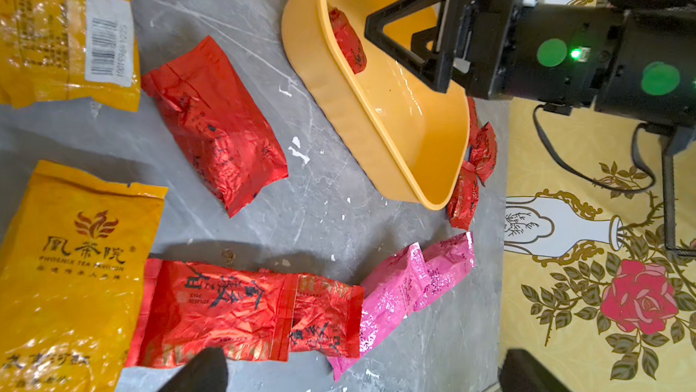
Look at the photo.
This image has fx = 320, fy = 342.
**Question:** What offset, measured in the gripper's frame, separates the fingertips from the red sachet @ (220, 129)?
**Answer:** Left: 8.3 cm, up: 2.8 cm and forward: 12.4 cm

**Question:** gripper to the orange-yellow tea bag @ (31, 370): go left or go right?
**Answer:** Left

**Question:** How far forward until the jaws are level with the orange-yellow tea bag @ (31, 370)?
**Answer:** 2.0 cm

